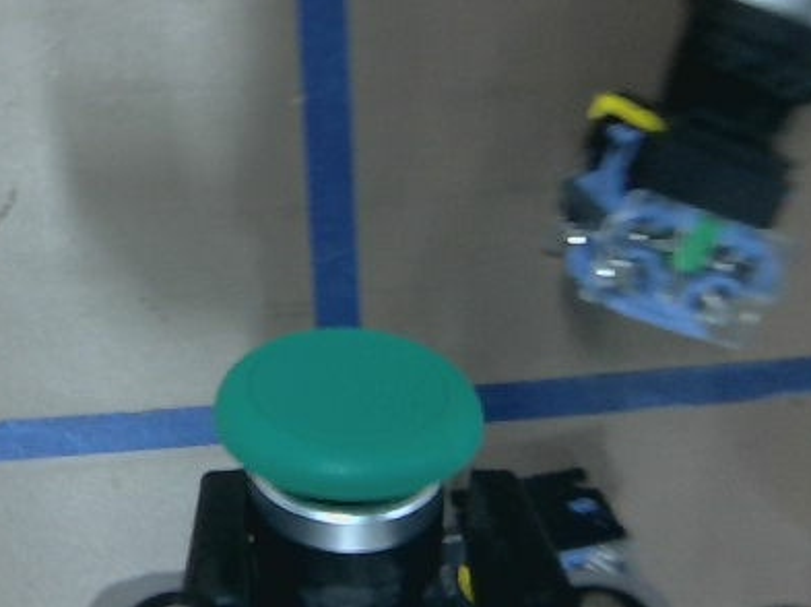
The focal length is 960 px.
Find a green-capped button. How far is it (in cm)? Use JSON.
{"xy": [333, 413], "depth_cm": 13.5}
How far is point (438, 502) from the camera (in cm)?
13.7
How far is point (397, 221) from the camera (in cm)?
20.3
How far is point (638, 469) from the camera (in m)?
0.22
